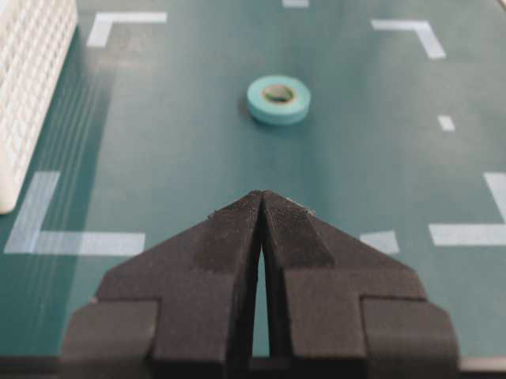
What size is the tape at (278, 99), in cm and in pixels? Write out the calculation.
Real span ≈ 5.2 cm
Opposite edges: (247, 100), (310, 100)
Span in the image = 310 - 247 = 63 px
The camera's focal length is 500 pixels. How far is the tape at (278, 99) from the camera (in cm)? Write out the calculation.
Distance = focal length × real span / span in the image = 500 × 5.2 / 63 = 41.3 cm
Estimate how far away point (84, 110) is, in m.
0.41
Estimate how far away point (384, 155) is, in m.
0.40
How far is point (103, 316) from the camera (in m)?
0.07
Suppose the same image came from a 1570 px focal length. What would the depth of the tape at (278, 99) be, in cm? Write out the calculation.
Distance = focal length × real span / span in the image = 1570 × 5.2 / 63 = 129.6 cm
